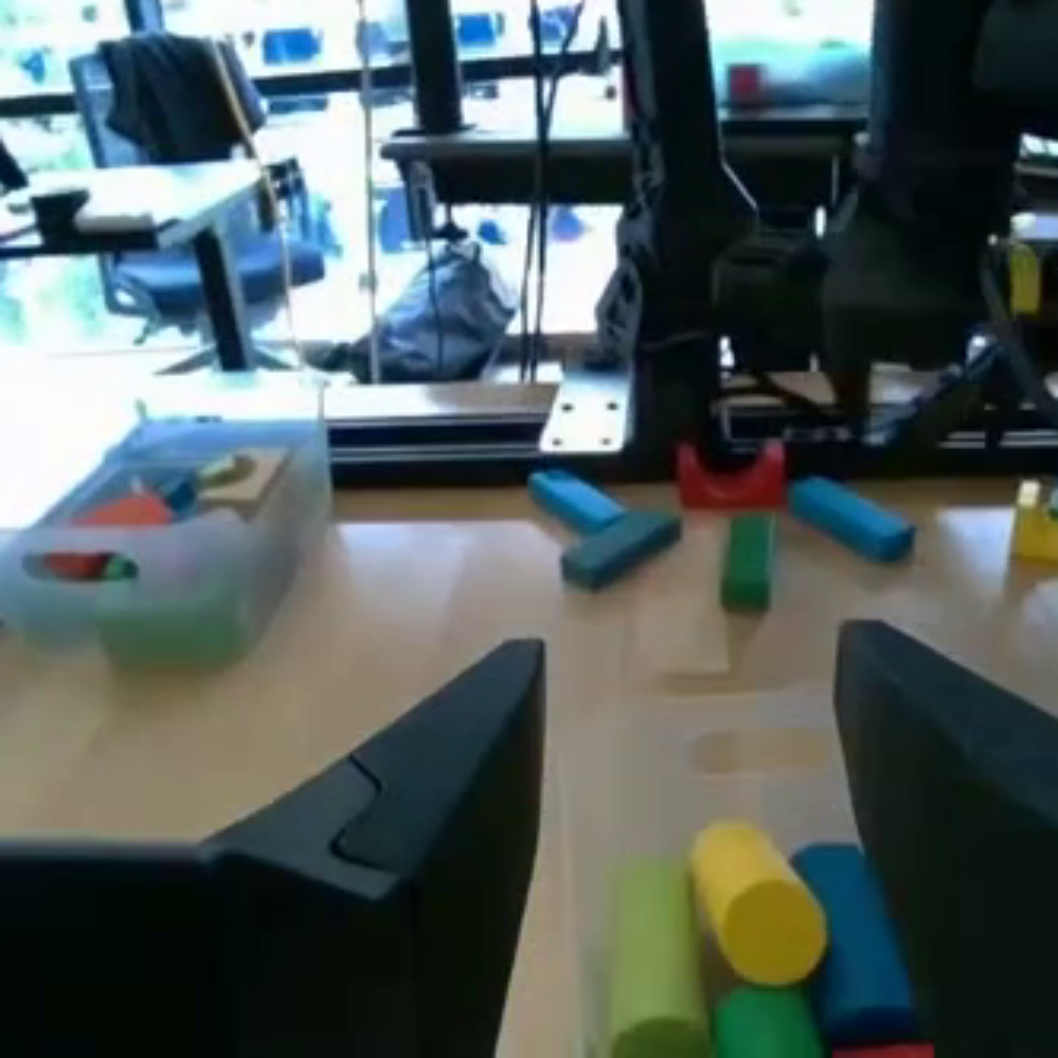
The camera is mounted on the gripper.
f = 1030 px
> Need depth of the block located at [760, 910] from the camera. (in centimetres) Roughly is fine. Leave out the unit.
28
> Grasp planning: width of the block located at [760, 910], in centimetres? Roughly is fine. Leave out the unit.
3
